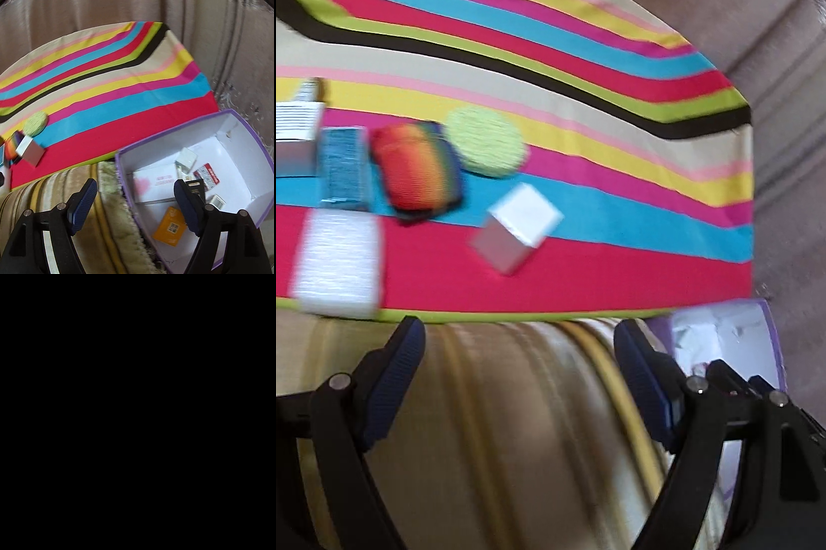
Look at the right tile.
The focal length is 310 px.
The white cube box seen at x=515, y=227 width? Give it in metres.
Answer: 0.036 metres
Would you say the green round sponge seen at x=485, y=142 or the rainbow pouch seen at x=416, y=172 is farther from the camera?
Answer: The green round sponge
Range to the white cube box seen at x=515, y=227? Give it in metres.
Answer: 0.186 metres
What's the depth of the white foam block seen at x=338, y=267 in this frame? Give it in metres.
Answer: 0.140 metres
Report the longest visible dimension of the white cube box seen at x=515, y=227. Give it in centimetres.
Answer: 5.9 centimetres
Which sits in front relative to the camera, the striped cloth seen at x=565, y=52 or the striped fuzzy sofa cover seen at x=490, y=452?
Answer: The striped fuzzy sofa cover
